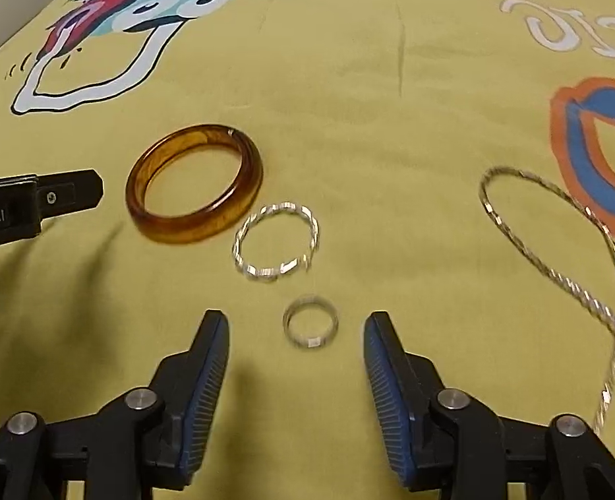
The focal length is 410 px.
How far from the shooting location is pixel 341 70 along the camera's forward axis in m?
0.234

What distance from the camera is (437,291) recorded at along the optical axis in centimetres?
14.9

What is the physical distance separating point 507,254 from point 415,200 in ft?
0.154

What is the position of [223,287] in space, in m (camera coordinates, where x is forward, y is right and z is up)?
(0.171, -0.035, -0.016)

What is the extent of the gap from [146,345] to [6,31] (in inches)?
53.67

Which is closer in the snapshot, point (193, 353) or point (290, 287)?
point (193, 353)

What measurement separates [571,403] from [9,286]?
0.940 feet

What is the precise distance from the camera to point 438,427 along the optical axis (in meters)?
0.076

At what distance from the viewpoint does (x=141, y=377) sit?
0.156 meters

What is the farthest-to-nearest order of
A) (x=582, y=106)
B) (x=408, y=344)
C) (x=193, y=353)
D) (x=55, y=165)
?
(x=55, y=165) > (x=582, y=106) > (x=408, y=344) > (x=193, y=353)

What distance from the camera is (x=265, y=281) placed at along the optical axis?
0.552 ft

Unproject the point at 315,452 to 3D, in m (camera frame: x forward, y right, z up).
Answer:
(0.128, 0.003, -0.070)

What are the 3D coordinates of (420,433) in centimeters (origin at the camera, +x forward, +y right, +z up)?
(7.3, 2.3, -3.7)

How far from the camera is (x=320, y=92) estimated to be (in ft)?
0.740

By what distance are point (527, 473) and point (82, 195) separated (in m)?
0.195

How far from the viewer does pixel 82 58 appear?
35.2cm

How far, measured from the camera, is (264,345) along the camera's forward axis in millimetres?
153

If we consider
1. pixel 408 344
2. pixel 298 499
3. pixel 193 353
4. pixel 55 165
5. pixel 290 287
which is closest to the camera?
pixel 193 353

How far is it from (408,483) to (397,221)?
118 millimetres

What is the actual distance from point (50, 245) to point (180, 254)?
95 millimetres

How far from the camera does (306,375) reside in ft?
0.470

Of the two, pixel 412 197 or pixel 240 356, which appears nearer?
pixel 240 356

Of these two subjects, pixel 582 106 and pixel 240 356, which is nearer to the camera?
pixel 240 356
